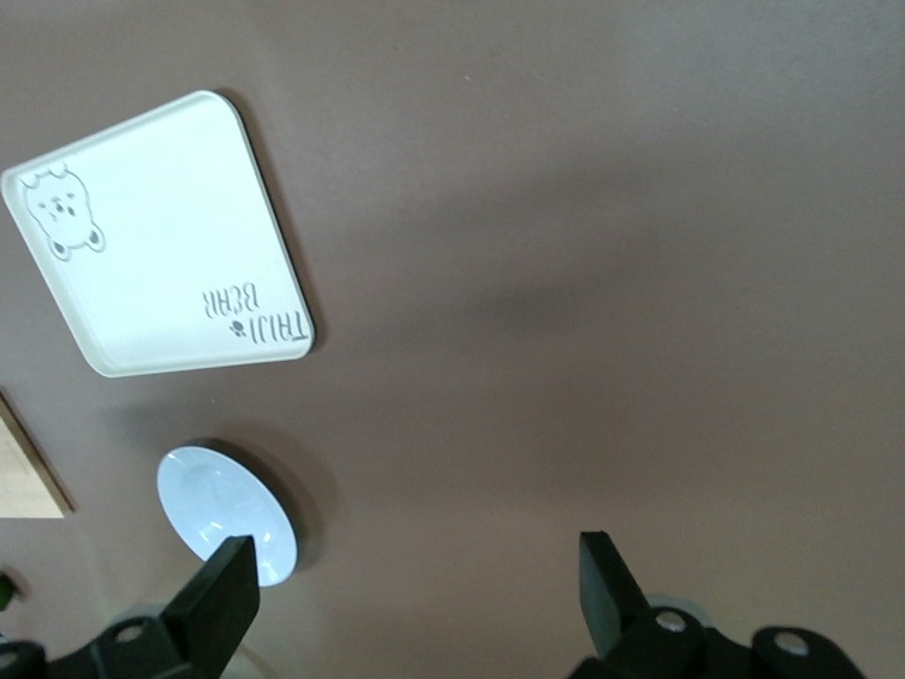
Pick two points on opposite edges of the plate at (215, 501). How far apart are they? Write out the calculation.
Actual size ≈ 22.1 cm
Edges: (169, 451), (283, 579)
Apparent size = √((283 - 169)² + (579 - 451)²) = 171 px
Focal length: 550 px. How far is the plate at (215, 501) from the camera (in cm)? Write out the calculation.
Depth = focal length · actual size / apparent size = 550 · 22.1 / 171 = 71.1 cm
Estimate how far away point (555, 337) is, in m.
0.466
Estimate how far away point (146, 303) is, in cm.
64.0
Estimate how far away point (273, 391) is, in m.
0.624
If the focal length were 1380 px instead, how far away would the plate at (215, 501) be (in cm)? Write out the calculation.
Depth = focal length · actual size / apparent size = 1380 · 22.1 / 171 = 178.4 cm
